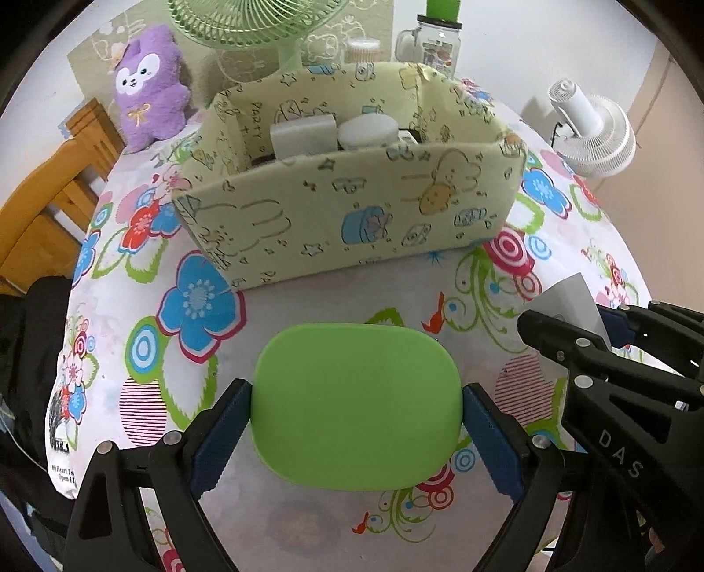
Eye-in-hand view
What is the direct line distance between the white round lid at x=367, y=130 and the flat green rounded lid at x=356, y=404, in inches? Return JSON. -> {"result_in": 8.2}
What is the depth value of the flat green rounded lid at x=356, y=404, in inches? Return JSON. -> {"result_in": 4.1}
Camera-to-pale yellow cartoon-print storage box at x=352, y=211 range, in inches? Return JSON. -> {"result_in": 5.2}
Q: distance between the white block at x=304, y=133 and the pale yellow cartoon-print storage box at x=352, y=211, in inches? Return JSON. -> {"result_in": 4.6}
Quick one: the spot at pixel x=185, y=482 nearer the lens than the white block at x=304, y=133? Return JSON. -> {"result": true}
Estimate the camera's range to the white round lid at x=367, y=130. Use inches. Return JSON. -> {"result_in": 7.6}
